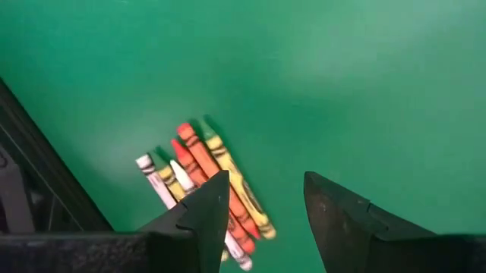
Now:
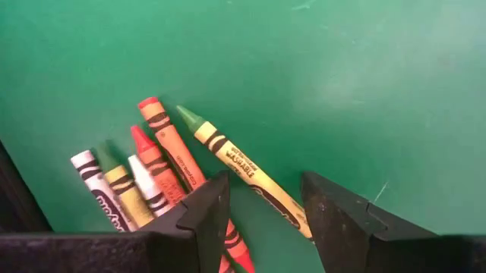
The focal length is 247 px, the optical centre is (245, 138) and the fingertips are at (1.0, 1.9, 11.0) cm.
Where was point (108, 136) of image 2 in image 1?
[157, 144]
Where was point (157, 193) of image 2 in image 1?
[192, 186]
